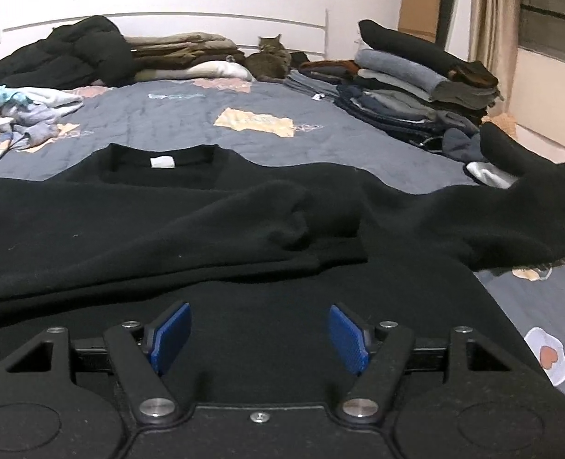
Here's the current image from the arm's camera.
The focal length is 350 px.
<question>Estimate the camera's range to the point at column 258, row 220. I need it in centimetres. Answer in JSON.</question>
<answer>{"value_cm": 32.1}</answer>
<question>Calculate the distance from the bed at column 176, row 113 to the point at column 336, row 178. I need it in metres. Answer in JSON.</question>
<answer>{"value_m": 0.531}</answer>
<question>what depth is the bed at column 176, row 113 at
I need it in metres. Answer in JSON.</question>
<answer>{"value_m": 0.800}</answer>
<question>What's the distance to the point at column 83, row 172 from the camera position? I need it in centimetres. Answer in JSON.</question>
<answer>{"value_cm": 39.5}</answer>
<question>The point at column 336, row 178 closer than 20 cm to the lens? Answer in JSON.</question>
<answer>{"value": false}</answer>
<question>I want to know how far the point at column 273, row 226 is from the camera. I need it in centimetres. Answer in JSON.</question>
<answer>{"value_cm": 31.6}</answer>
